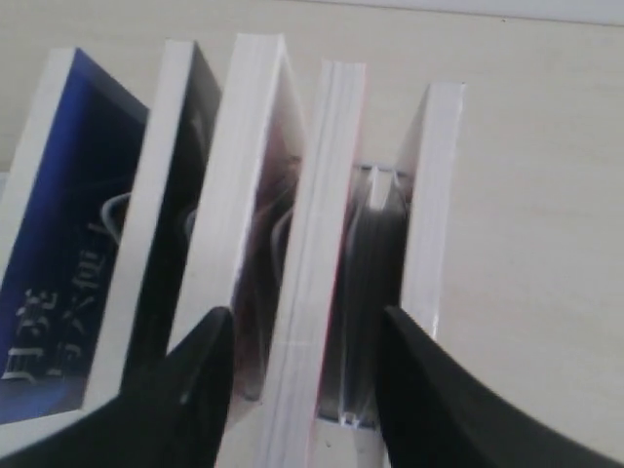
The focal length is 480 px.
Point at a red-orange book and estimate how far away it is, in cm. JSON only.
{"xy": [327, 244], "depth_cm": 15.7}
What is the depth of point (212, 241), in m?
0.162
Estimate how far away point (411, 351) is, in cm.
9.4
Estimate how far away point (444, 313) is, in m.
0.346
